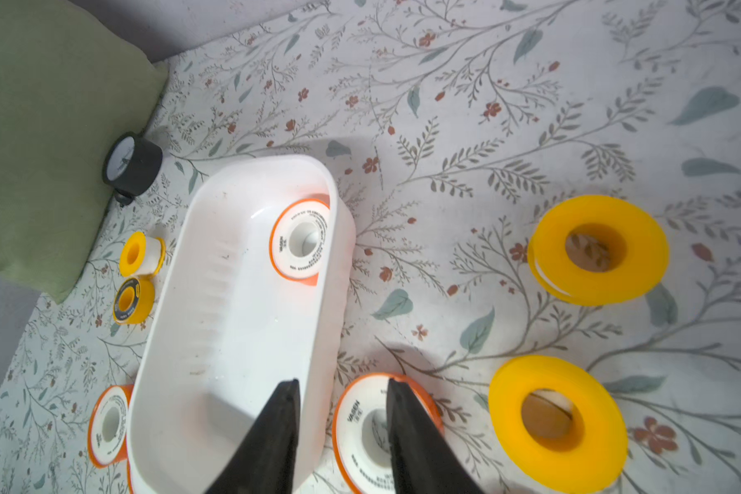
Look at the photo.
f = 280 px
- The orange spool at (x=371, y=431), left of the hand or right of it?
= right
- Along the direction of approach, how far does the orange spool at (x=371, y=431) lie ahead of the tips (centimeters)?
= 5.9
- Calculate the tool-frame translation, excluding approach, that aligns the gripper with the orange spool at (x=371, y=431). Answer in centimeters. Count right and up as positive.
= (2.0, -11.5)
